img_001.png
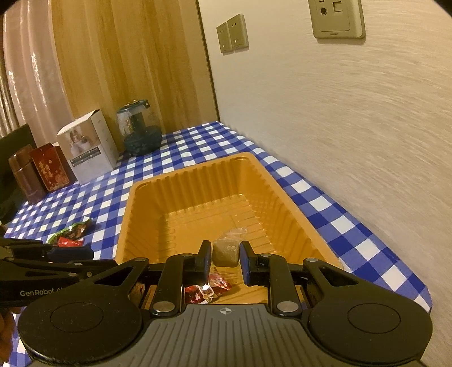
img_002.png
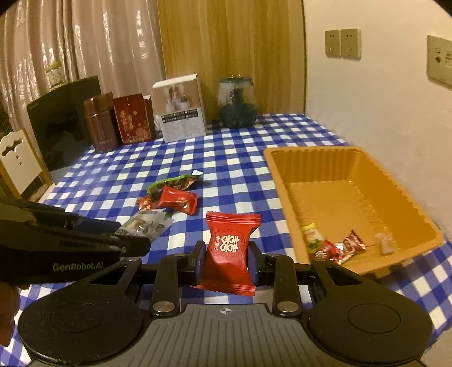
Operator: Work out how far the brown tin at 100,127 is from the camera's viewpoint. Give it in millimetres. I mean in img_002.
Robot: 571
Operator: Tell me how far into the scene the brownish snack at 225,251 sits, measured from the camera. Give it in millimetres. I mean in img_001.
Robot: 134
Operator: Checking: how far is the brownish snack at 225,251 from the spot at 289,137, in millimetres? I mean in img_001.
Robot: 315
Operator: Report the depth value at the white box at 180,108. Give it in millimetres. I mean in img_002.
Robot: 565
